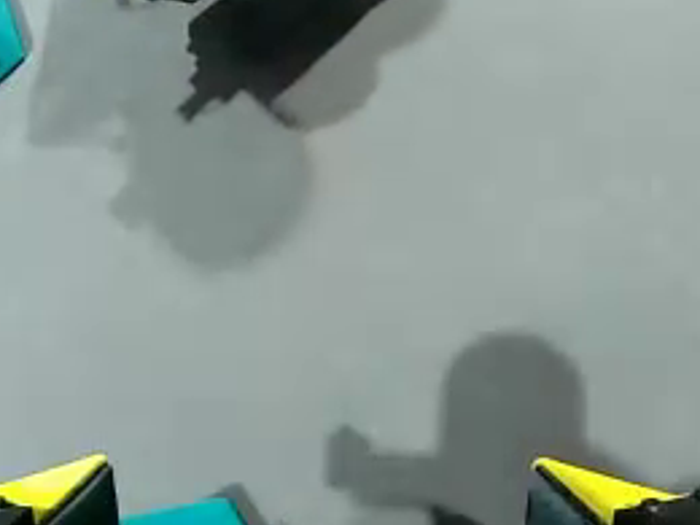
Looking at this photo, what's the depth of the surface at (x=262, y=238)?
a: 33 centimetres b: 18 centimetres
a
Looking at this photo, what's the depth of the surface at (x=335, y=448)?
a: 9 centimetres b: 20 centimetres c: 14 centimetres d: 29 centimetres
d
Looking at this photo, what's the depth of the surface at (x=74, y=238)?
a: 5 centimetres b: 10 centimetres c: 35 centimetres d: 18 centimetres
c
